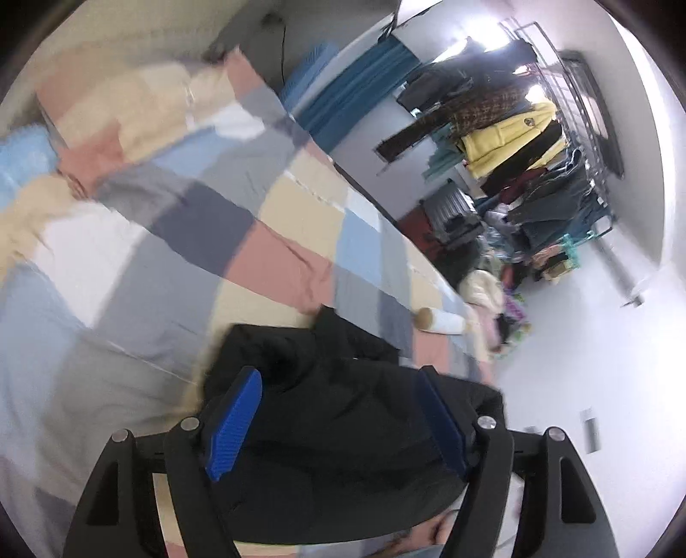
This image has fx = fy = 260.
Input: Give me the depth of the crowded clothes rack located at (515, 142). [millimeters] Roughly is fine. Number only.
Output: 939
Input: Of the patchwork bedspread located at (172, 266) and the surface at (371, 106), which sits deeper in the scene?
Output: surface at (371, 106)
Input: depth of the surface at (449, 264)
[millimeters] Roughly is fine. Number only.
Output: 2099
Input: I'm trying to figure out how much farther back the surface at (344, 143) is than the surface at (200, 196). Any idea in millimeters? Roughly is fine. Number only.
Output: 1582
Input: How far is the surface at (328, 242) from me, looking through this camera in millimeters? Roughly is fine. Number only.
Output: 668
Input: hey which is further back, the surface at (341, 100) or the surface at (324, 316)
Output: surface at (341, 100)
Input: How much distance lies between the crowded clothes rack located at (515, 142) and the patchwork bedspread located at (172, 266), point to point in millimeters? Roughly is fine. Number only.
Output: 1493
